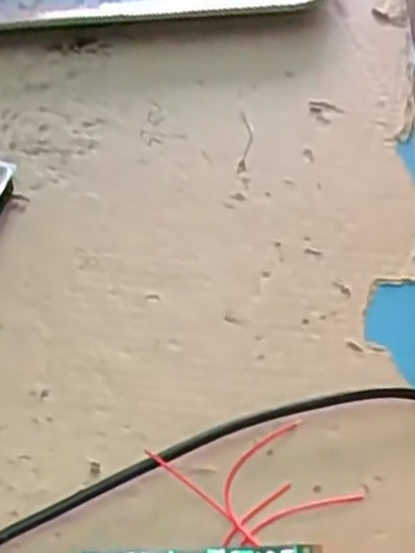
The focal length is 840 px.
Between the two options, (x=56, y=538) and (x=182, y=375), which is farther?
(x=182, y=375)

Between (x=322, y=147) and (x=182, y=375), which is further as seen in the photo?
(x=322, y=147)

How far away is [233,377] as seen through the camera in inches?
14.22

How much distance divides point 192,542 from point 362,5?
356mm

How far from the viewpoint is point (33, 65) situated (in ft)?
1.64

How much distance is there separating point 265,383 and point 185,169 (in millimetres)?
137

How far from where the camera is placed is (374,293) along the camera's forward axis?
390 mm

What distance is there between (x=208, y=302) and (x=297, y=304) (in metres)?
0.04

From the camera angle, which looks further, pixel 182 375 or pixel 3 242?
pixel 3 242

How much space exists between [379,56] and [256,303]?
19.4 centimetres

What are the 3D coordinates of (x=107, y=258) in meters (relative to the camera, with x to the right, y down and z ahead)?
(-0.047, -0.008, 0.402)

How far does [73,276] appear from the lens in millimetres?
394

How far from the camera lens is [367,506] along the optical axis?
0.32m

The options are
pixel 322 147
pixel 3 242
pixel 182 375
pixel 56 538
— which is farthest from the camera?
pixel 322 147

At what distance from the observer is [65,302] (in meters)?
0.39

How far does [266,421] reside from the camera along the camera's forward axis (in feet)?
1.11

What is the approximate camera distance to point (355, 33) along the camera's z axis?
520 millimetres

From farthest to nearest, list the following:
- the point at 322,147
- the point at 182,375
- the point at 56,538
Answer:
the point at 322,147
the point at 182,375
the point at 56,538

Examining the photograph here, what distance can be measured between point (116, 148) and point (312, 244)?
0.12 m

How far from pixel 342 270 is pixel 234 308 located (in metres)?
0.06

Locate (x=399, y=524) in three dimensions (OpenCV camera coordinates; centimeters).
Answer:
(7.4, 9.5, 31.3)

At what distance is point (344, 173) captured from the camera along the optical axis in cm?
44.1

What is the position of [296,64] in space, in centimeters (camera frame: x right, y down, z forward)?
(5.0, -11.6, 49.4)
